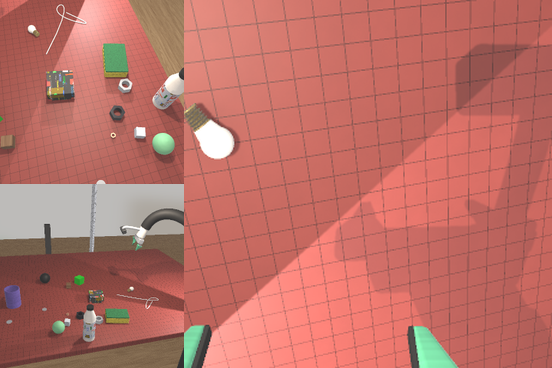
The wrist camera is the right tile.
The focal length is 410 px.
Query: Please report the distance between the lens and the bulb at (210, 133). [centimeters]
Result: approx. 32.7 centimetres
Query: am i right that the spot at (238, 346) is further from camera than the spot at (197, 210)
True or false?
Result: true
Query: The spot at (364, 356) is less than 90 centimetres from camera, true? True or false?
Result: true
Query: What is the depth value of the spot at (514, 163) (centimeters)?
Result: approx. 44.0 centimetres
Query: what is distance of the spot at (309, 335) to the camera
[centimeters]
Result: approx. 44.5 centimetres
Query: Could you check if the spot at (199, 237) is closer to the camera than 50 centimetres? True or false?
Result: true
